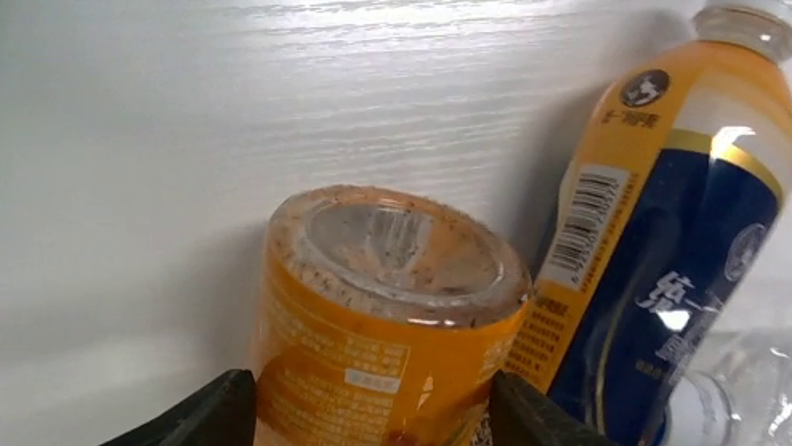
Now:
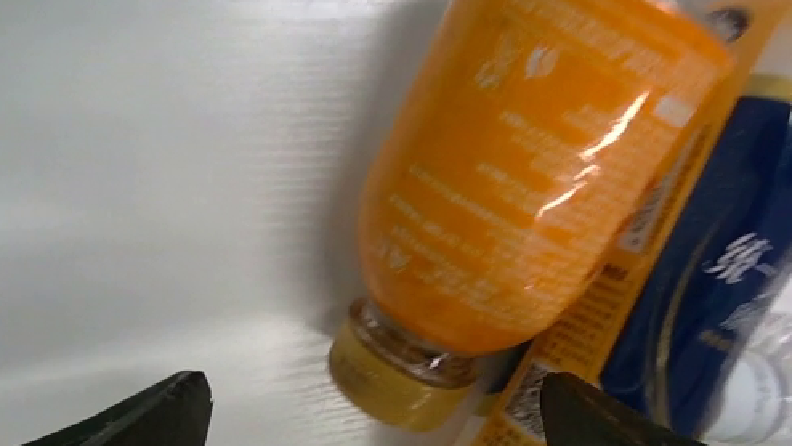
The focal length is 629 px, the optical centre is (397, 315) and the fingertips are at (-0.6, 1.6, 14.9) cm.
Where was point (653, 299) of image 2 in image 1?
[590, 331]
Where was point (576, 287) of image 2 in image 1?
[523, 317]
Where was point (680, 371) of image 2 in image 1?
[618, 397]
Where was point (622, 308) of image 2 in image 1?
[564, 340]
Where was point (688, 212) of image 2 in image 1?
[619, 253]
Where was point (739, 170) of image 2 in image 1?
[663, 215]
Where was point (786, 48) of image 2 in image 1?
[701, 107]
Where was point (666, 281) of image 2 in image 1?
[602, 315]
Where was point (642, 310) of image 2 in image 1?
[580, 340]
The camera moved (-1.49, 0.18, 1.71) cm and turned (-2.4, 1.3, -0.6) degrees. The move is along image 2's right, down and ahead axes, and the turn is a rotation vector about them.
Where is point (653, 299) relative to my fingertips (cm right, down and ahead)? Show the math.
In image 1: (590, 331)
Lens distortion: small
Without the rotation = (590, 331) rotated by (2.4, -1.3, 0.6) degrees = (574, 307)
Disparity in x = 574 - 653 = -79 px
Pixels from centre = 574 - 397 = 177 px
Depth = (focal length × move right - pixels from centre × move ahead) / disparity = (629 × (-1.49) - 177 × 1.71) / (-79) = (-937.21 - 302.67) / (-79) = -1239.88 / (-79) = 15.7 cm
Right of the camera = (x - centre x) × depth / focal length = (653 - 397) × 15.7 / 629 = 6.4 cm
Down from the camera = (y - centre y) × depth / focal length = (299 - 315) × 15.7 / 629 = -0.4 cm
From the fingertips = (right, down, depth) - fingertips = (6.4, -0.4, 15.7) - (-0.6, 1.6, 14.9) = (7.0, -2.0, 0.8) cm
Would closing now pinch that exact spot? no
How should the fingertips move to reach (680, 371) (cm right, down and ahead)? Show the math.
In image 1: (618, 397)
Lens distortion: small
Without the rotation = (618, 397) rotated by (2.4, -1.3, 0.6) degrees = (600, 372)
Disparity in x = 600 - 680 = -80 px
Pixels from centre = 600 - 397 = 203 px
Depth = (focal length × move right - pixels from centre × move ahead) / disparity = (629 × (-1.49) - 203 × 1.71) / (-80) = (-937.21 - 347.13) / (-80) = -1284.34 / (-80) = 16.1 cm
Right of the camera = (x - centre x) × depth / focal length = (680 - 397) × 16.1 / 629 = 7.2 cm
Down from the camera = (y - centre y) × depth / focal length = (371 - 315) × 16.1 / 629 = 1.4 cm
From the fingertips = (right, down, depth) - fingertips = (7.2, 1.4, 16.1) - (-0.6, 1.6, 14.9) = (7.8, -0.2, 1.2) cm
Would closing now pinch that exact spot? no
